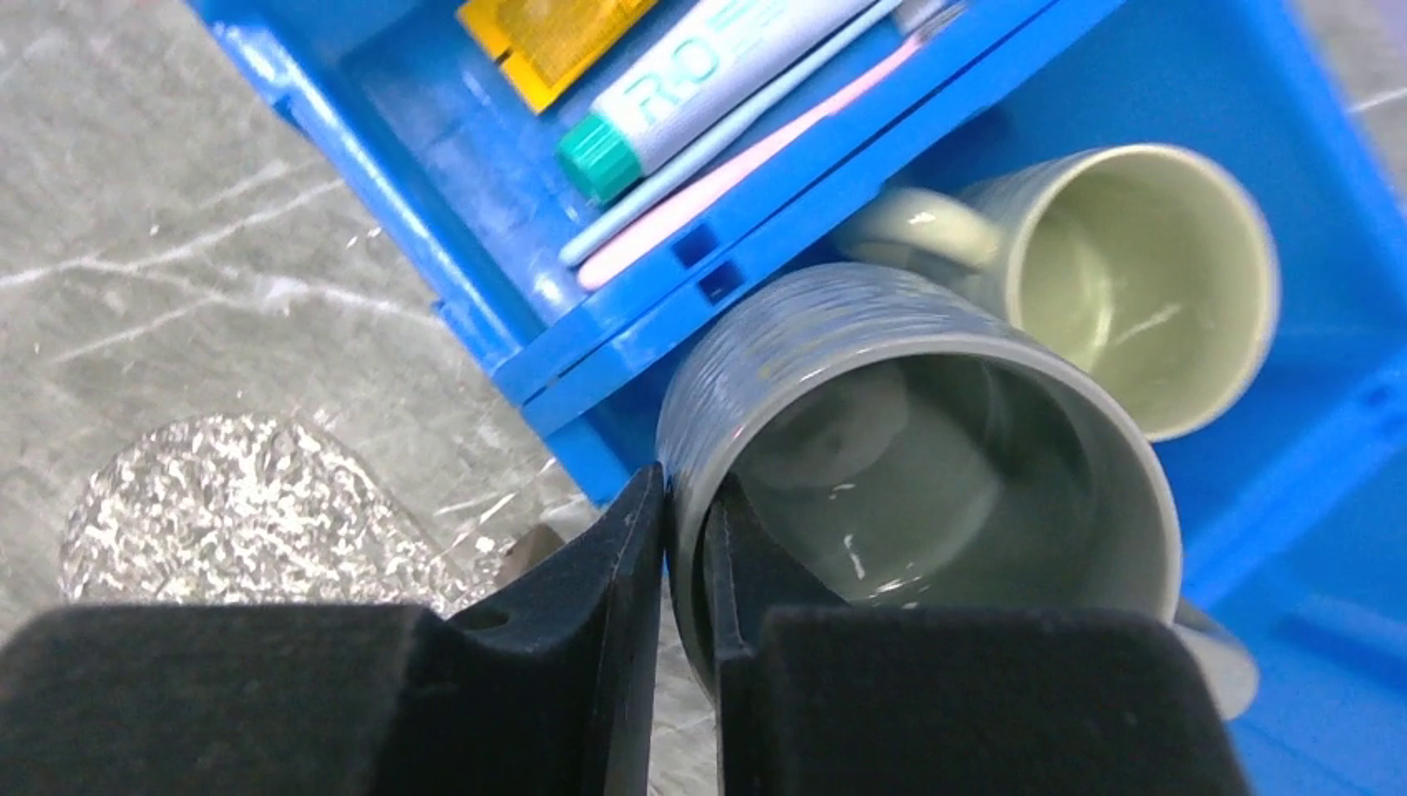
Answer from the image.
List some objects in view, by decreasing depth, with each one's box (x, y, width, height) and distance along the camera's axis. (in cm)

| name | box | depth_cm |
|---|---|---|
| pink toothbrush | [577, 3, 385, 287] | 26.6 |
| pale green cup | [833, 144, 448, 297] | 26.5 |
| speckled round coaster | [60, 415, 441, 200] | 26.4 |
| blue plastic tray | [192, 0, 863, 405] | 26.3 |
| blue plastic bin | [192, 0, 1215, 794] | 26.2 |
| toothpaste tube | [557, 0, 317, 204] | 25.7 |

